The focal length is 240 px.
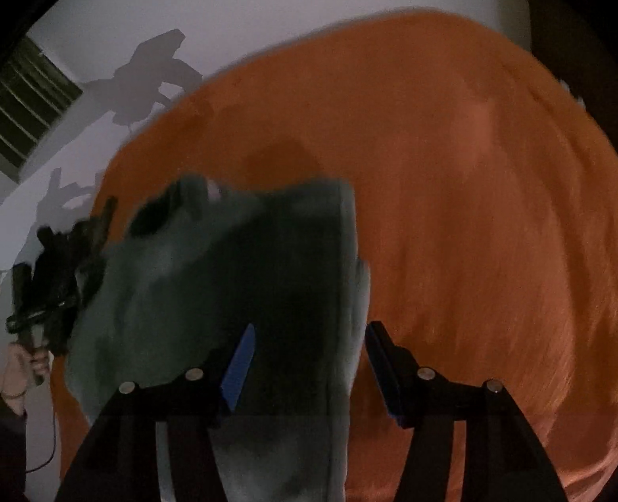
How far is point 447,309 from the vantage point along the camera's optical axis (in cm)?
15.1

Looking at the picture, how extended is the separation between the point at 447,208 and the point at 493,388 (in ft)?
0.510

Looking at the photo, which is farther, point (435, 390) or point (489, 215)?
point (489, 215)

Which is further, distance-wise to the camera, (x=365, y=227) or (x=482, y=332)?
(x=365, y=227)

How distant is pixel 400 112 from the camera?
244mm

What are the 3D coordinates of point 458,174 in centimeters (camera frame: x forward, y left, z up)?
(18.6, -13.6, 7.2)

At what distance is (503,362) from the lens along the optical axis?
116 mm

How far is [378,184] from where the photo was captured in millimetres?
216

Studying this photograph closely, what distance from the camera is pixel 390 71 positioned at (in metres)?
0.289

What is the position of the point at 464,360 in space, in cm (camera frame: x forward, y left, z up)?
(13.1, -10.8, -7.4)

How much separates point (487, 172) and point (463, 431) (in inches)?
8.65

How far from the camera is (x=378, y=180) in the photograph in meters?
0.218

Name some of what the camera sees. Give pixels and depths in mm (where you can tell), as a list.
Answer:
- grey garment (215,279)
- orange cloth (469,231): 164 mm

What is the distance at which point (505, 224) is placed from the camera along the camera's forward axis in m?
0.151

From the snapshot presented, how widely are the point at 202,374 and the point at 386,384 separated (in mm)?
72

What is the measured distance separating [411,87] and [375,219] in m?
0.220

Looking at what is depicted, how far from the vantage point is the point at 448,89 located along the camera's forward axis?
0.756 ft
